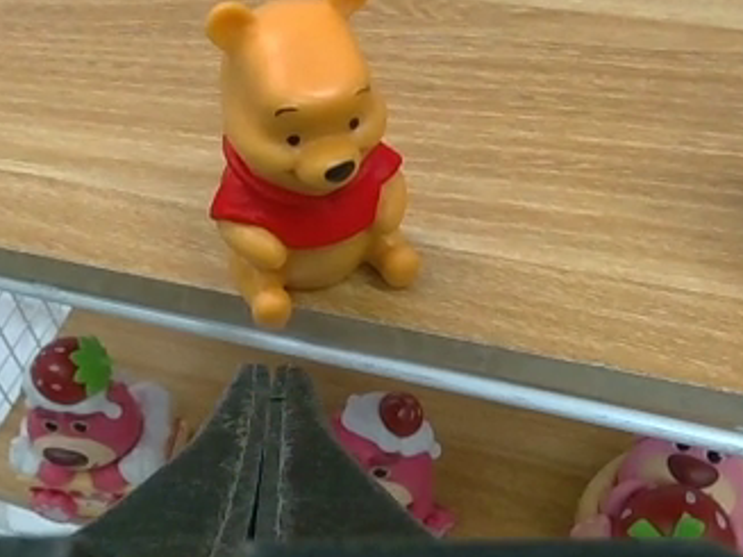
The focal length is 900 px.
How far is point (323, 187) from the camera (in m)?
0.130
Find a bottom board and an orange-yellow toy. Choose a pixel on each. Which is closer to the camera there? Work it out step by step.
Bottom board: at (514, 469), depth ≈ 30.5 cm
Orange-yellow toy: at (307, 208), depth ≈ 13.5 cm
Depths: 13.5 < 30.5
Closer to the camera: orange-yellow toy
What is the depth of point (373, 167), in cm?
13.8
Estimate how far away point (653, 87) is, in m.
0.181
